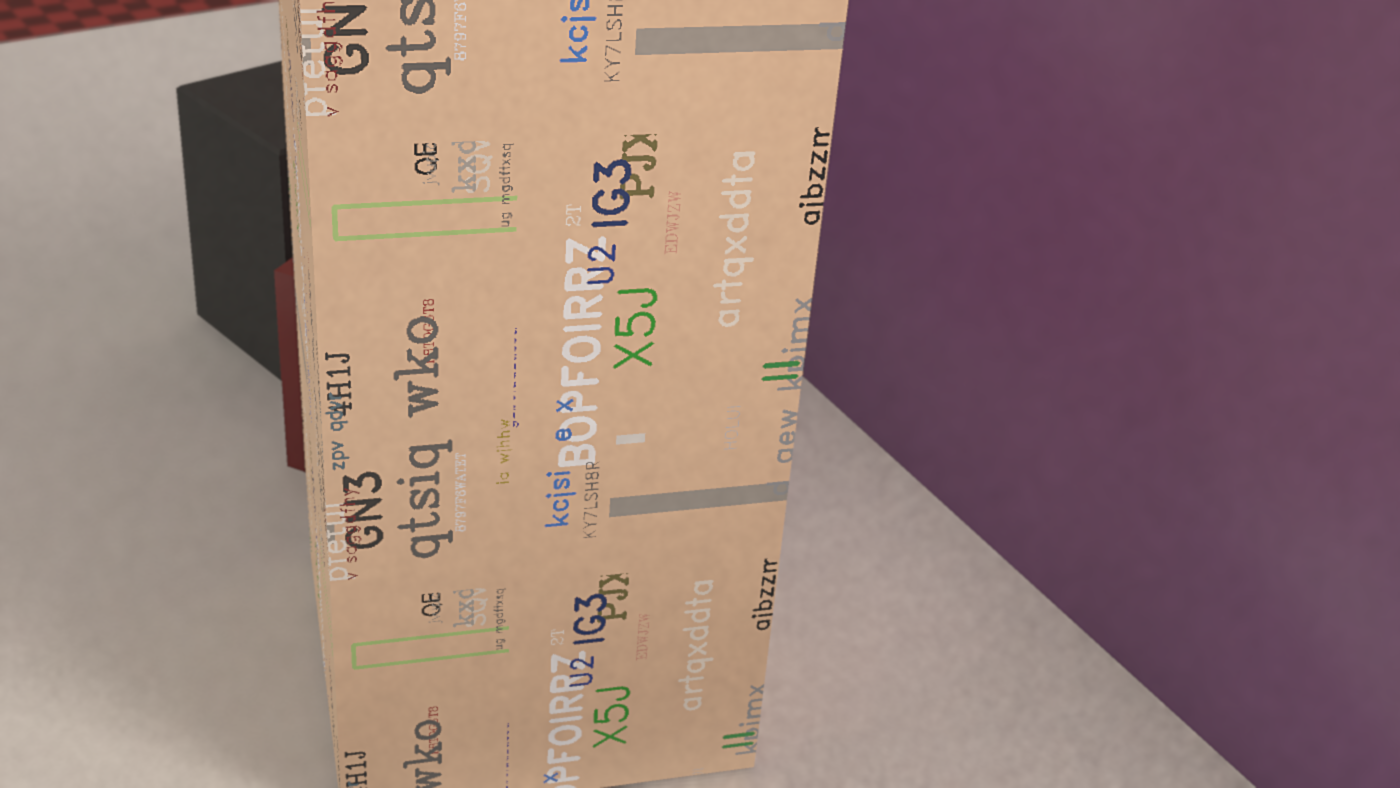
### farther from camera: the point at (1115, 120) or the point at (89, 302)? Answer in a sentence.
It's the point at (89, 302).

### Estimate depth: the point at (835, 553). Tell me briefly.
13.8 inches or so.

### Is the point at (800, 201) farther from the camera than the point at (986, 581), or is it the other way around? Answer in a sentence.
The point at (986, 581), it's more distant.

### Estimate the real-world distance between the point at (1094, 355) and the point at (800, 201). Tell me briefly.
About 3.8 inches, straight-line.

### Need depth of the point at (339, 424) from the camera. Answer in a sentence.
I'd estimate 9.5 inches.

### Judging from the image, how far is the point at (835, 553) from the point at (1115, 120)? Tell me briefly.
Best guess: 4.1 inches.

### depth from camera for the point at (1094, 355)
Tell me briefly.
12.4 inches from the camera.

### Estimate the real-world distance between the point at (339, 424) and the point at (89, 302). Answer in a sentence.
It's about 7.7 inches.

